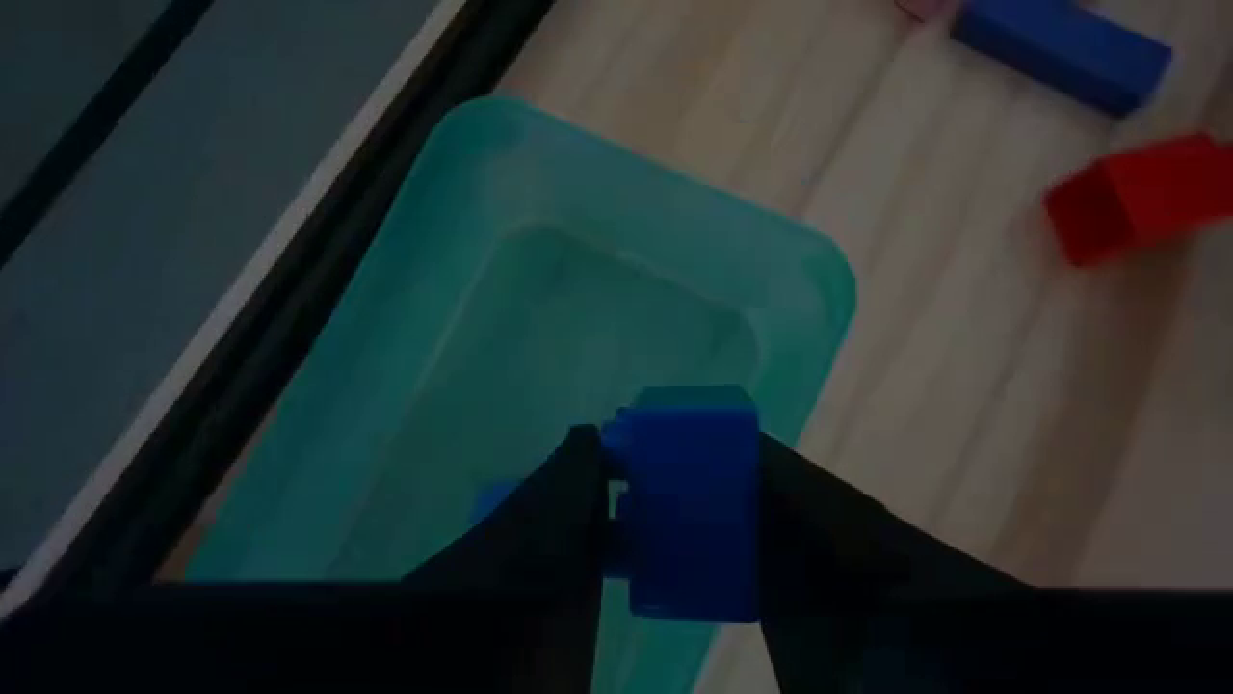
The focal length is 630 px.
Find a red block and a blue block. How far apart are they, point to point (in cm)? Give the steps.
Red block: pixel (1153, 191), depth ~ 20.5 cm
Blue block: pixel (682, 434), depth ~ 8.8 cm
Offset across the image ~ 18.0 cm
Depth offset = 20.5 - 8.8 = 11.7 cm
Straight-line distance = sqrt(offset across the image**2 + depth offset**2) = sqrt(18.0**2 + 11.7**2) = 21.5 cm
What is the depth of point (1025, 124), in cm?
23.9
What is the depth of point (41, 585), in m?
0.199
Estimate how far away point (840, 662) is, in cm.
6.8
